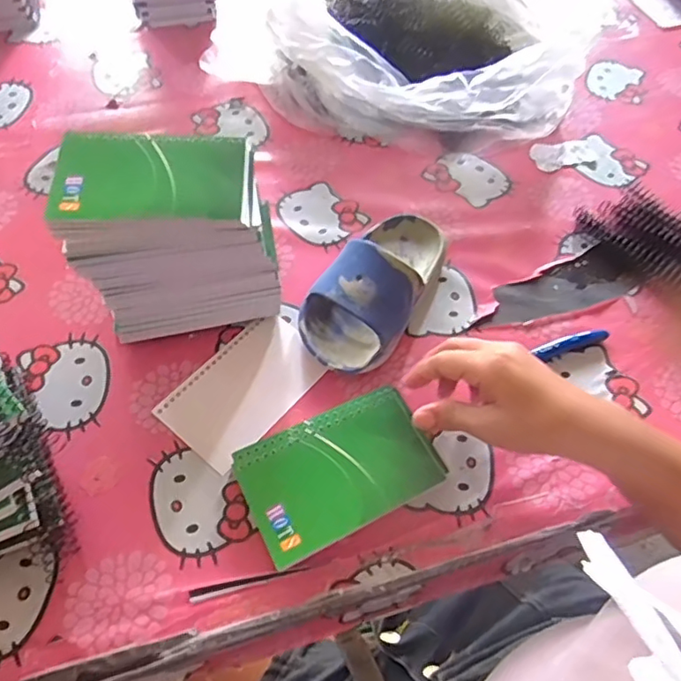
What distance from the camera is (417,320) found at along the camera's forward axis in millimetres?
514

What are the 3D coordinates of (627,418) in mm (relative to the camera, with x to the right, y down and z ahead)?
(186, 50, 377)

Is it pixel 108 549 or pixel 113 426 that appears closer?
pixel 108 549

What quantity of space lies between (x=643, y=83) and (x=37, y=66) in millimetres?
725

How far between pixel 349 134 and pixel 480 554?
44.6cm

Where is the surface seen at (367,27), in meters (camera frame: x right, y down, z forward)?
(0.029, -0.333, 0.622)

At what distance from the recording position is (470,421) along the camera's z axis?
1.286 ft

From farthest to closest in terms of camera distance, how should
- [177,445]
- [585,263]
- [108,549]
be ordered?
1. [585,263]
2. [177,445]
3. [108,549]

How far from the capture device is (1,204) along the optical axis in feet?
1.84

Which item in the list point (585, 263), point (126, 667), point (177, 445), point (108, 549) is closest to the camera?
point (126, 667)

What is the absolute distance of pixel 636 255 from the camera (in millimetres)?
545

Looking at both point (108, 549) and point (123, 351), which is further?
point (123, 351)

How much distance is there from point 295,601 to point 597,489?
23.4 cm

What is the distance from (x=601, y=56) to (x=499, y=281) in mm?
431

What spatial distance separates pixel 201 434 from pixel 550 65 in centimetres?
47.0

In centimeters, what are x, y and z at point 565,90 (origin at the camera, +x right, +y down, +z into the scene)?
(23.5, -26.1, 61.0)

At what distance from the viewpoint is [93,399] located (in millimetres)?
457

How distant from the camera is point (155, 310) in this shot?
1.509ft

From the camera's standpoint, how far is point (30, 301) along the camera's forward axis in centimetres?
50.4

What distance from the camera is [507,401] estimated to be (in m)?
0.37

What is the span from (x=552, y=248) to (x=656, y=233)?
9.8 centimetres

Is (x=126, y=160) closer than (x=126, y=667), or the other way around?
(x=126, y=667)

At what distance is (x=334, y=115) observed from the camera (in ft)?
2.03
